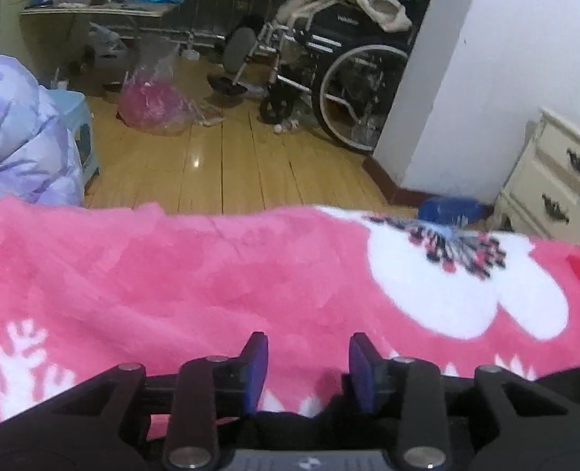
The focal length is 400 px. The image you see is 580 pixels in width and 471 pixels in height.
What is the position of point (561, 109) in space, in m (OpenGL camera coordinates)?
(0.984, 0.472, -1.164)

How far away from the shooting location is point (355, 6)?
53.80 inches

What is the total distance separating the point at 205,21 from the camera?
2404 mm

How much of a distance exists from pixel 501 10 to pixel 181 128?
1204 mm

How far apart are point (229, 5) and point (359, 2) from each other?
4.628 feet

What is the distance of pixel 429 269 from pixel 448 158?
1.193 m

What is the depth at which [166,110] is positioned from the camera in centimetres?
142.4

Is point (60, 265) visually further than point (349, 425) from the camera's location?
Yes

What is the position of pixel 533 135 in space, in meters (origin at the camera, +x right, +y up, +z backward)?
(0.850, 0.356, -1.183)

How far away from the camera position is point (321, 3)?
1.421 metres

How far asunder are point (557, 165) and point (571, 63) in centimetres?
40.4

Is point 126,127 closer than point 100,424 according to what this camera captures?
No

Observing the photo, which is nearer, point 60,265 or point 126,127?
point 60,265

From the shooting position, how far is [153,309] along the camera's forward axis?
0.551 feet

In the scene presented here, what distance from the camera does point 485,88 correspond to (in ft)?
3.744

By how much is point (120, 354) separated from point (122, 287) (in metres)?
0.036

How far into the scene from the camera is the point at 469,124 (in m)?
1.222

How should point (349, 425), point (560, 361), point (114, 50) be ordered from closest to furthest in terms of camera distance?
point (349, 425) < point (560, 361) < point (114, 50)

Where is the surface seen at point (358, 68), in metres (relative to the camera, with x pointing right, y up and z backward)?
(0.276, 0.684, -1.523)

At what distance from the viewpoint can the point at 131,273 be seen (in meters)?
0.181

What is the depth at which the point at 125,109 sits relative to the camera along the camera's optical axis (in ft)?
4.617

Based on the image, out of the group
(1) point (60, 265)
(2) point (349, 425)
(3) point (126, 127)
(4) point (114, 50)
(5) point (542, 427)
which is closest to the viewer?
(5) point (542, 427)

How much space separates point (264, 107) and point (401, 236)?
62.15 inches
